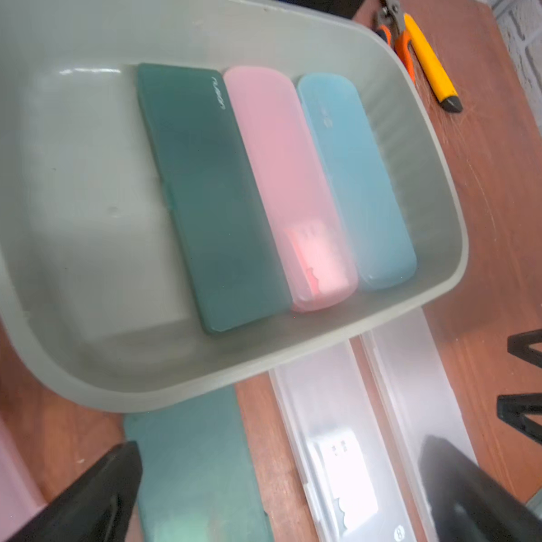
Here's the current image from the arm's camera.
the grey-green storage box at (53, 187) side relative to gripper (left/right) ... left
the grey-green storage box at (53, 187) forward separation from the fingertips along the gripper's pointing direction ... 14.4 centimetres
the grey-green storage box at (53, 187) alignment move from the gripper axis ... left: 15.4 centimetres, up: 4.8 centimetres
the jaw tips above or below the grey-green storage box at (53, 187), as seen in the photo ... below
